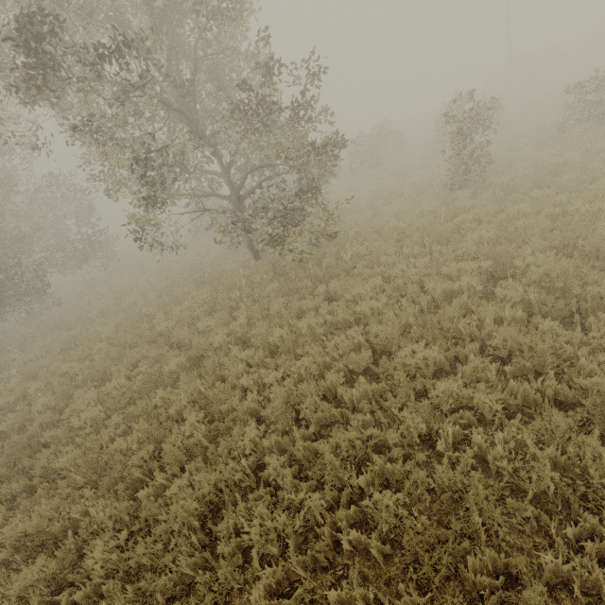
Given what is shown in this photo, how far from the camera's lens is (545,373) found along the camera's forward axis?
14.1ft

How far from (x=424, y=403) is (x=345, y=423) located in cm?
139

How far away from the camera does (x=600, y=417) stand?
339 cm

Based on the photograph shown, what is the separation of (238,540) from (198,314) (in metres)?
7.88

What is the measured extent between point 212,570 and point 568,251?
26.3 ft

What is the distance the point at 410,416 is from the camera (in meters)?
3.88

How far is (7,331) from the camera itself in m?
17.2

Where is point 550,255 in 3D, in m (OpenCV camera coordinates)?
(4.93, -0.93, 6.00)

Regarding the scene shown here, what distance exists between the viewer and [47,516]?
4.77m

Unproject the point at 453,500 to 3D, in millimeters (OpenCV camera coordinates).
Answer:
(1696, 2227, 3402)

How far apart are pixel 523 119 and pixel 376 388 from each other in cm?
2169

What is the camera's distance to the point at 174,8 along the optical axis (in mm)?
8344

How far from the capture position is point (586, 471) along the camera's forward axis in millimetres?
3064

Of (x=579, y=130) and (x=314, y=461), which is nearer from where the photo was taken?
(x=314, y=461)

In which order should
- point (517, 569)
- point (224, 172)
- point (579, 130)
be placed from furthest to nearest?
point (579, 130) → point (224, 172) → point (517, 569)

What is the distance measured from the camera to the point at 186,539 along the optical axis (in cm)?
379

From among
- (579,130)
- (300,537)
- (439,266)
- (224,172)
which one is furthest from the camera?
(579,130)

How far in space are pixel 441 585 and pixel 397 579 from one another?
408mm

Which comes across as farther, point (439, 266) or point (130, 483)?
point (439, 266)

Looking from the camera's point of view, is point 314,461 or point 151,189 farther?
point 151,189

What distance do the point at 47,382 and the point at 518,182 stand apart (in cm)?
1550

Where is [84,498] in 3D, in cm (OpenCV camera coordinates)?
(-385, 346, 534)

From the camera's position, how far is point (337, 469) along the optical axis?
3.81 metres
